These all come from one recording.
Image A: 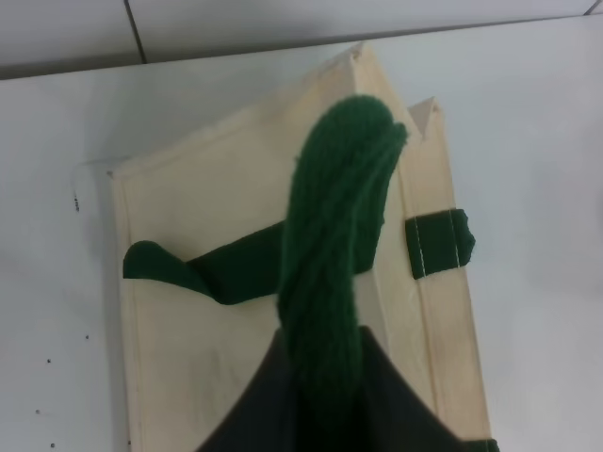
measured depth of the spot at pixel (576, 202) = 48.9 centimetres
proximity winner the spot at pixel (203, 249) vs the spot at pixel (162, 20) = the spot at pixel (203, 249)
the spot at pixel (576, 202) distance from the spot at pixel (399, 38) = 20.7 centimetres
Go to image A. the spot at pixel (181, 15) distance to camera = 48.4 centimetres
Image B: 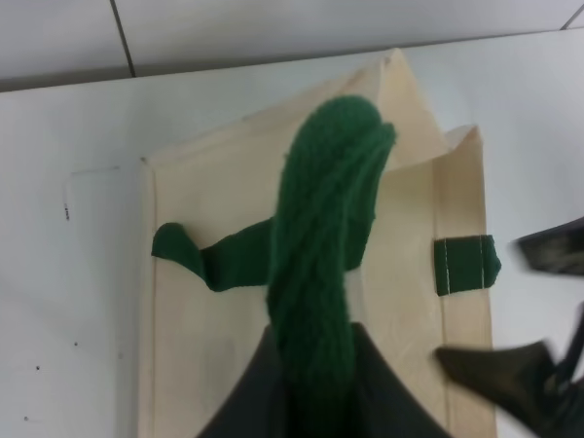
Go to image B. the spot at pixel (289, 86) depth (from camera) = 51.8 centimetres
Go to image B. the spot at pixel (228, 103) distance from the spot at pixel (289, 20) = 9.1 centimetres
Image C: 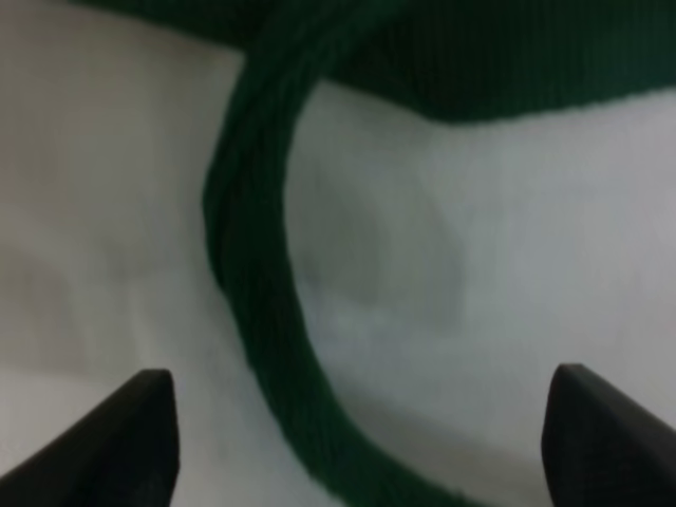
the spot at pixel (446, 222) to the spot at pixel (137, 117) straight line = 8.8 centimetres
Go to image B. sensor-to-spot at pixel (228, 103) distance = 50.8 centimetres
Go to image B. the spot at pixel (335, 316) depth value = 9.4 centimetres
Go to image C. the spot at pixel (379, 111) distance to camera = 16.9 centimetres
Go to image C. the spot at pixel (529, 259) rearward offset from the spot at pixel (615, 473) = 8.8 centimetres
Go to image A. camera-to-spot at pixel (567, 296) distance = 47.1 centimetres
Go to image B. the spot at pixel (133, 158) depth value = 48.9 centimetres
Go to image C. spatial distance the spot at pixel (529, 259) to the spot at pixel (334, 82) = 7.5 centimetres
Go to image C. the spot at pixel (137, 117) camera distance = 16.8 centimetres
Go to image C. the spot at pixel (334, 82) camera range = 16.6 centimetres
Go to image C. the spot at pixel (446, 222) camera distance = 18.0 centimetres
